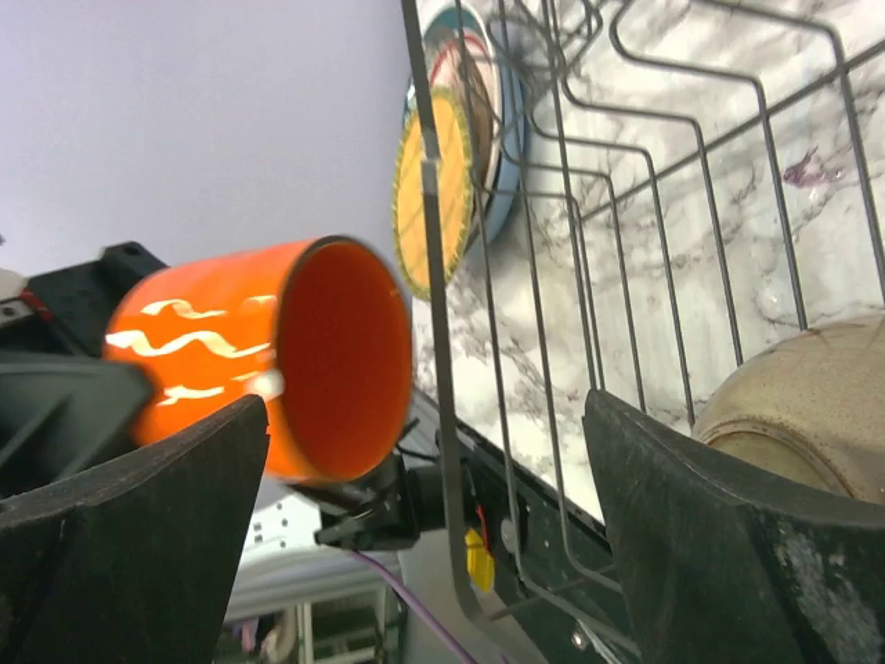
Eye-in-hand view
Input: Locate the orange mug relative to the gripper fingertips. Express the answer as x, y, z in mm on the camera axes x right, y down, z forward.
Output: (-47, -23, 47)
